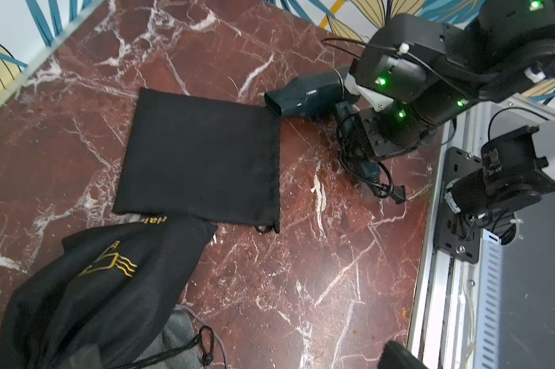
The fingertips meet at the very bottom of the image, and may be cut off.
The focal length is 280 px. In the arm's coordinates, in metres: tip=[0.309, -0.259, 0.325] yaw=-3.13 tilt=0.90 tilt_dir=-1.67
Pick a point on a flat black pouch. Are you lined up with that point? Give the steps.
Flat black pouch: pixel (199, 161)
Going straight down, the gripper lands at: (208, 336)
Gap right in the picture ≈ -0.024 m
Gap up in the picture ≈ 0.243 m
Picture right, in the arm's axes = (cos(yaw), sin(yaw)) = (cos(-3.13), sin(-3.13)) = (-1.000, -0.012)
Picture up, in the arm's axes = (-sin(yaw), cos(yaw)) = (0.012, -1.000)
Move = gap right × picture right + gap up × picture up = -0.024 × (-1.000, -0.012) + 0.243 × (0.012, -1.000) = (0.027, -0.243) m
Goal = tip + move = (0.309, -0.259) + (0.027, -0.243) = (0.336, -0.502) m
Length of the move = √(0.027² + (-0.243)²) = 0.244 m
Lined up (within 0.02 m)? 0.244 ≥ 0.02, so no
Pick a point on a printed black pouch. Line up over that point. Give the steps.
Printed black pouch: pixel (99, 291)
Going straight down, the gripper lands at: (208, 336)
Gap right in the picture ≈ -0.103 m
Gap up in the picture ≈ 0.037 m
Picture right, in the arm's axes = (cos(yaw), sin(yaw)) = (cos(-3.13), sin(-3.13)) = (-1.000, -0.012)
Picture up, in the arm's axes = (-sin(yaw), cos(yaw)) = (0.012, -1.000)
Move = gap right × picture right + gap up × picture up = -0.103 × (-1.000, -0.012) + 0.037 × (0.012, -1.000) = (0.103, -0.036) m
Goal = tip + move = (0.309, -0.259) + (0.103, -0.036) = (0.412, -0.295) m
Length of the move = √(0.103² + (-0.036)²) = 0.109 m
Lined up already (within 0.02 m)? 0.109 ≥ 0.02, so no
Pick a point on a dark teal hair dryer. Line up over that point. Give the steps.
Dark teal hair dryer: pixel (307, 94)
Going straight down, the gripper lands at: (208, 336)
Gap right in the picture ≈ 0.148 m
Gap up in the picture ≈ 0.340 m
Picture right, in the arm's axes = (cos(yaw), sin(yaw)) = (cos(-3.13), sin(-3.13)) = (-1.000, -0.012)
Picture up, in the arm's axes = (-sin(yaw), cos(yaw)) = (0.012, -1.000)
Move = gap right × picture right + gap up × picture up = 0.148 × (-1.000, -0.012) + 0.340 × (0.012, -1.000) = (-0.144, -0.342) m
Goal = tip + move = (0.309, -0.259) + (-0.144, -0.342) = (0.165, -0.601) m
Length of the move = √((-0.144)² + (-0.342)²) = 0.371 m
Lined up already (within 0.02 m)? 0.371 ≥ 0.02, so no
